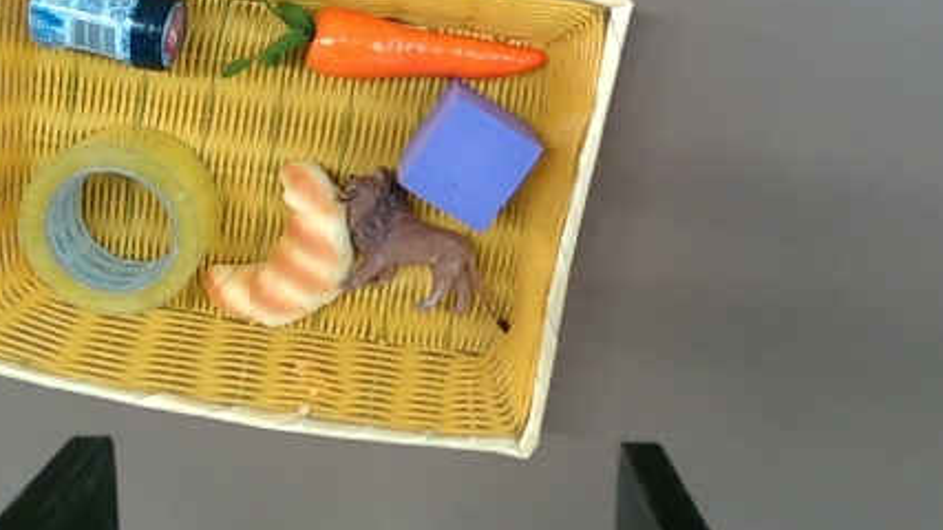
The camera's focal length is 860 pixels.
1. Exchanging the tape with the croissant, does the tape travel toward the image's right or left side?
right
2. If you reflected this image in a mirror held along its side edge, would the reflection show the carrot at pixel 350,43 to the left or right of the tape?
left
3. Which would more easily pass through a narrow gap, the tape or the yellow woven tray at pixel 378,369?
the tape
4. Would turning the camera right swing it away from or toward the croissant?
away from
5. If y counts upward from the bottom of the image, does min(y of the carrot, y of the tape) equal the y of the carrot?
no
